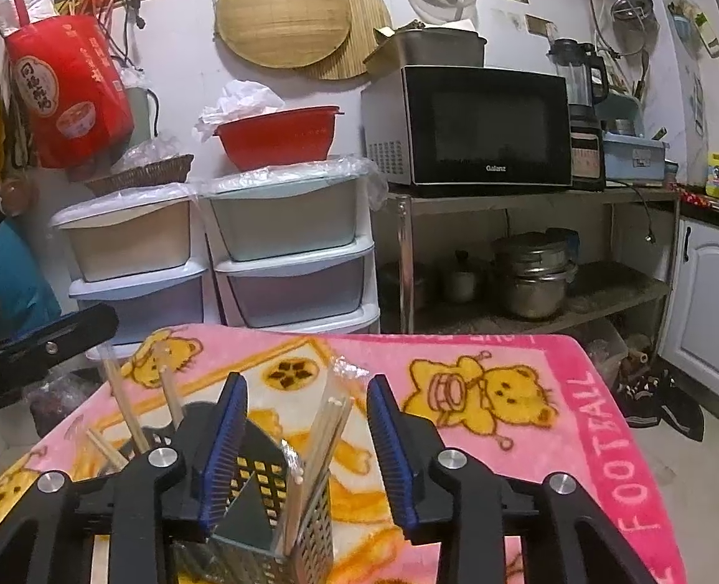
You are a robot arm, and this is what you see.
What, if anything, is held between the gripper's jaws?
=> The open jaws do not appear to be gripping anything, though a holder with sticks is right by them.
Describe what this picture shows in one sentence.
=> A black gripper reaches over a table with a pink, bear-patterned cover and a slotted holder of wooden sticks, with storage drawers and a microwave on a metal rack in the background.
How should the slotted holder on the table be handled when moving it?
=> Grip it gently by its sides and keep it upright so the sticks inside don't spill out.
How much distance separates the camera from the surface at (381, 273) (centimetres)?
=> Around 111.5 centimeters
